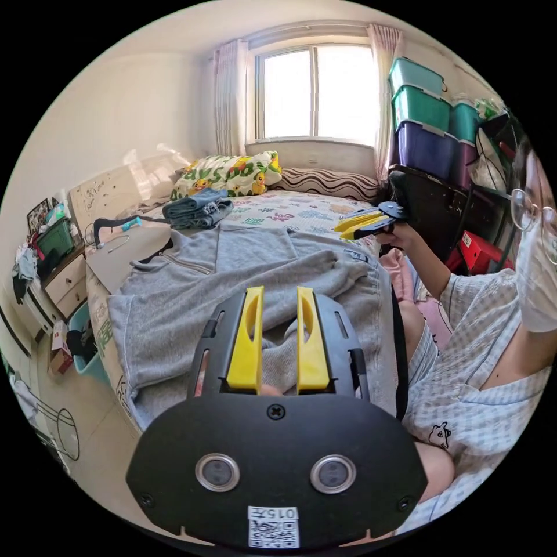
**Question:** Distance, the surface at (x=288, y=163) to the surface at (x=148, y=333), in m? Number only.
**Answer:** 2.295

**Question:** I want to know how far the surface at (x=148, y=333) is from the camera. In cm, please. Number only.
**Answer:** 26.5

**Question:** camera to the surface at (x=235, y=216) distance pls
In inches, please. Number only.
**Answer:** 34.5

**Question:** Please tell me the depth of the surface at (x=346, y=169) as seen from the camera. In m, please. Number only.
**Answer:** 1.531

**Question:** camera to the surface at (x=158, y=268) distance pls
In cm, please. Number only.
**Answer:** 46.0

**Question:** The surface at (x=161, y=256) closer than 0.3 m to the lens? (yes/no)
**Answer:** No

